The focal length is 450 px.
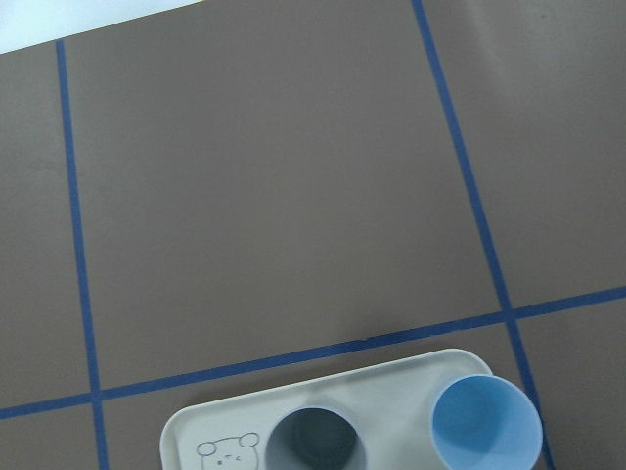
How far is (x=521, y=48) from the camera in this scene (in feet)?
1.508

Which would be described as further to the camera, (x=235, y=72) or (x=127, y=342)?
(x=235, y=72)

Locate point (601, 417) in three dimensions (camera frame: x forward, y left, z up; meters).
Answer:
(0.393, -0.250, -0.156)

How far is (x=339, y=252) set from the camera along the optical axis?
0.444m

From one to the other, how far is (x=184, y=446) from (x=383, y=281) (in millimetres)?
242

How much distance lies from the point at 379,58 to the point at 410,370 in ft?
1.032

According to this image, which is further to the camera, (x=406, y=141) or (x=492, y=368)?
(x=406, y=141)

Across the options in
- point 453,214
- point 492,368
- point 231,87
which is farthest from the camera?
point 231,87

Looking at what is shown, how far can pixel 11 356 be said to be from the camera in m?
0.461

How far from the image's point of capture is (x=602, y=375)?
39.9cm

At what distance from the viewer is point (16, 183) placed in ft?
1.626

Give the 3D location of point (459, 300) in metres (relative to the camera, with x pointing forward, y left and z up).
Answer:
(0.423, -0.136, -0.058)

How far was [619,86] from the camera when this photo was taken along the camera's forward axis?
1.450 feet

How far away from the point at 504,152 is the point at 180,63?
0.354 metres

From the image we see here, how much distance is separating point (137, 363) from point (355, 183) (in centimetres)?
27.8

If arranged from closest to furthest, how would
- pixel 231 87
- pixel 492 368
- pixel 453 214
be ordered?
pixel 492 368, pixel 453 214, pixel 231 87

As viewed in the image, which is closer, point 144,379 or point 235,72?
point 144,379

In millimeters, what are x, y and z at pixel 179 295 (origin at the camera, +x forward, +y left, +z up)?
(453, 133, -57)

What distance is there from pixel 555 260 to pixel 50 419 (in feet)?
1.665

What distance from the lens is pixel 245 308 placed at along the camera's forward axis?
0.444 m

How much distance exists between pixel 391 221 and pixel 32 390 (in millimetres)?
394

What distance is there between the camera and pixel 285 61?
1.596ft

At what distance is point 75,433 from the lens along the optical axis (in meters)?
0.440
